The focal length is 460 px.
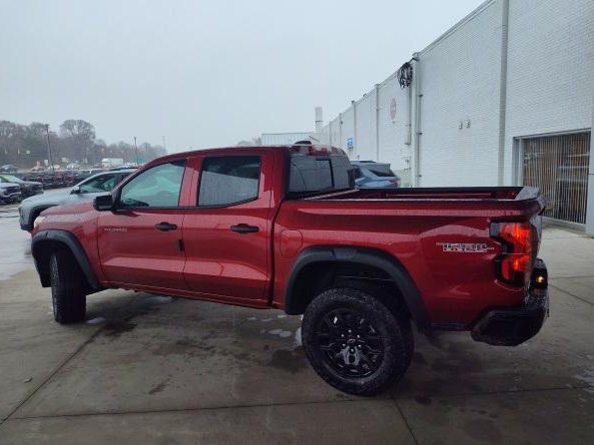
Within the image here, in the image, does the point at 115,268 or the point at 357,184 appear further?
the point at 357,184

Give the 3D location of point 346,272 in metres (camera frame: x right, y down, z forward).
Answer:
(0.38, 0.38, 3.48)

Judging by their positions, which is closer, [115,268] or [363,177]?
[115,268]

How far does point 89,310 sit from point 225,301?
2474 millimetres

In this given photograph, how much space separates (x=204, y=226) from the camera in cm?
390

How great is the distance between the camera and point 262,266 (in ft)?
12.0

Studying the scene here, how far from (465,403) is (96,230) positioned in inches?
144

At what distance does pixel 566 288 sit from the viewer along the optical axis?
571 centimetres

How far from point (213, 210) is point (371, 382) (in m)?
1.85

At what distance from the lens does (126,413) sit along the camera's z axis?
3.20 meters

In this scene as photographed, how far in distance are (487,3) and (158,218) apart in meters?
12.5

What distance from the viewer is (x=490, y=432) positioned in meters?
2.87

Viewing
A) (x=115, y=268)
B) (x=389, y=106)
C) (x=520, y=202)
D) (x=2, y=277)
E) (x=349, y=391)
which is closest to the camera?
(x=520, y=202)

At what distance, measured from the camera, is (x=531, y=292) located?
324 cm

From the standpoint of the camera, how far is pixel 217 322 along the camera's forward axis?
5002 mm

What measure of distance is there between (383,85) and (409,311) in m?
22.2

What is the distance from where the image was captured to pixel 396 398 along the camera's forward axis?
3.31 metres

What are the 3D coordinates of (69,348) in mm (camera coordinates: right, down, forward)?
(-2141, 1188, 4359)

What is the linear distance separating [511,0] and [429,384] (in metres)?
11.7

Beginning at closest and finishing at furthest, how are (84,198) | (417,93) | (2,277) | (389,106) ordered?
(2,277)
(84,198)
(417,93)
(389,106)

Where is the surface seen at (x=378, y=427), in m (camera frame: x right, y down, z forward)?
(0.52, 1.31, 2.96)

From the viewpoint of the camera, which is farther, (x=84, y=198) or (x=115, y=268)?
(x=84, y=198)

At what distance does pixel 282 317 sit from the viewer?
16.7 feet
